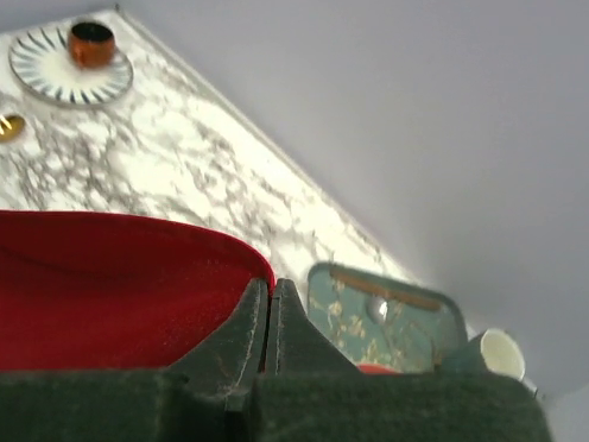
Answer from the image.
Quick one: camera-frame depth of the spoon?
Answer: 0.701 m
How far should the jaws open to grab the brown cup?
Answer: 0.078 m
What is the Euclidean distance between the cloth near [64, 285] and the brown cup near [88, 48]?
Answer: 0.733 m
